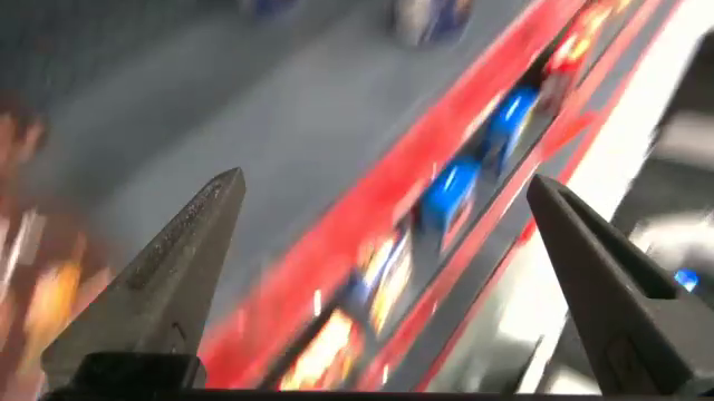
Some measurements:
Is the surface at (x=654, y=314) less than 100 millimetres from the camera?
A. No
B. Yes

B. Yes

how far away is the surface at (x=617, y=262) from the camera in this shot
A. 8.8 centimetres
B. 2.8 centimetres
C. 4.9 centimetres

A. 8.8 centimetres

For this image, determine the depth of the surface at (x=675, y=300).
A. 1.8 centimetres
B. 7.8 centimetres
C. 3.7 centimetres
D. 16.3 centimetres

B. 7.8 centimetres

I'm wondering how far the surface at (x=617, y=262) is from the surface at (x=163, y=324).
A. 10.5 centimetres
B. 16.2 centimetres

A. 10.5 centimetres

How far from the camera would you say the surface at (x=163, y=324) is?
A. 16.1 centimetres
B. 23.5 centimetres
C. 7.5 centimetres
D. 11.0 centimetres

C. 7.5 centimetres

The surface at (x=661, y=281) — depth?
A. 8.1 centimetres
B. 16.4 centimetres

A. 8.1 centimetres

